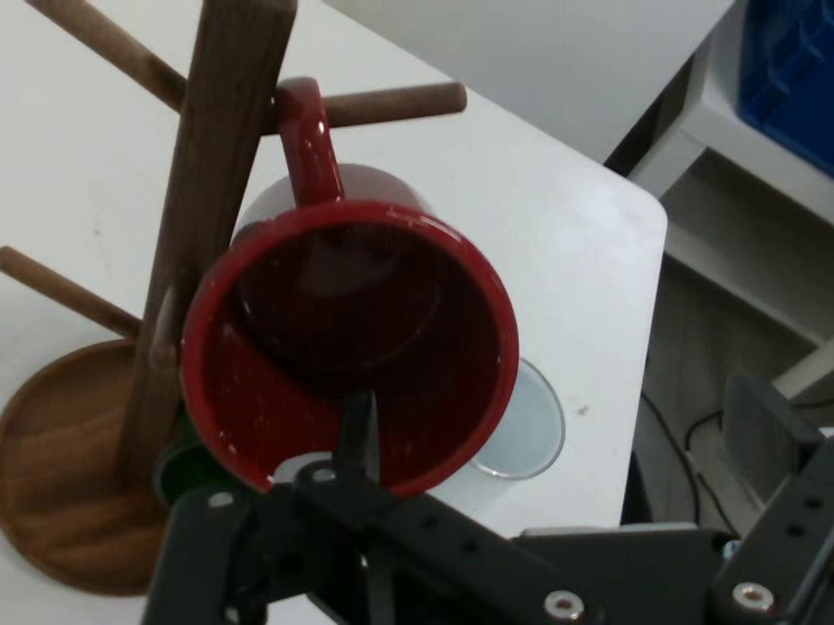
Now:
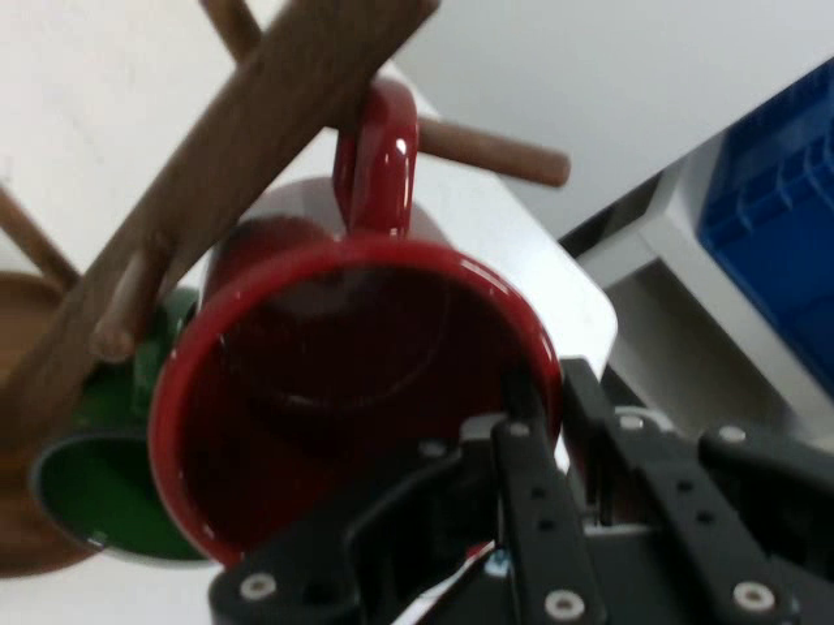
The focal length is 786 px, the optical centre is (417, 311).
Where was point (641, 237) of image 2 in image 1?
[685, 133]
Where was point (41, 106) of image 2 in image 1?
[107, 168]
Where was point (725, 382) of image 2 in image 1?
[816, 251]
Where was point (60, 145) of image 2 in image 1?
[132, 195]
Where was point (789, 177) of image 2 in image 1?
[811, 29]
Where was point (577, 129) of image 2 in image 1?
[590, 49]
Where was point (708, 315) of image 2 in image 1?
[781, 192]
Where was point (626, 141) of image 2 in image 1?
[640, 45]
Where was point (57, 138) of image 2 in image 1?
[128, 190]
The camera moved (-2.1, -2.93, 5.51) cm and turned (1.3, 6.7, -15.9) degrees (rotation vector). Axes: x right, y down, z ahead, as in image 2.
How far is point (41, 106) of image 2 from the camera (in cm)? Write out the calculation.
Same point in image 1: (107, 168)
Lens distortion: small
Corrected for the turn = (107, 168) rotated by (-1.3, -6.7, 15.9) degrees = (51, 83)
Shift in y = 83 - 106 = -23 px
Pixels from centre = 83 - 311 = -228 px
Depth = (focal length × move down - pixels from centre × move ahead) / shift = (786 × (-2.93) - (-228) × 5.51) / (-23) = (-2302.98 - (-1256.28)) / (-23) = -1046.7 / (-23) = 45.5 cm
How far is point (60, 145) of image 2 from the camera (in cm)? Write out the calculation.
Same point in image 1: (132, 195)
Lens distortion: small
Corrected for the turn = (132, 195) rotated by (-1.3, -6.7, 15.9) degrees = (69, 118)
Shift in y = 118 - 145 = -27 px
Pixels from centre = 118 - 311 = -193 px
Depth = (focal length × move down - pixels from centre × move ahead) / shift = (786 × (-2.93) - (-193) × 5.51) / (-27) = (-2302.98 - (-1063.43)) / (-27) = -1239.55 / (-27) = 45.9 cm
